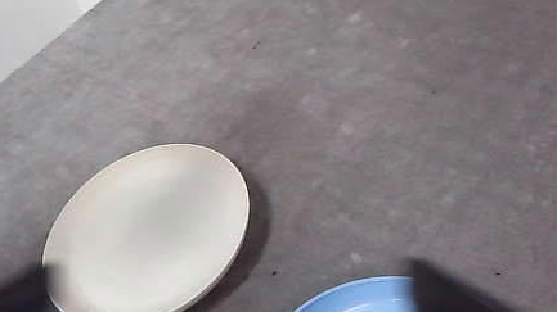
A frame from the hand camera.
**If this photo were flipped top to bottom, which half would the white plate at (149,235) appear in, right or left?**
Left.

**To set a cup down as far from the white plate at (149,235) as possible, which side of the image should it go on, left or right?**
Right.

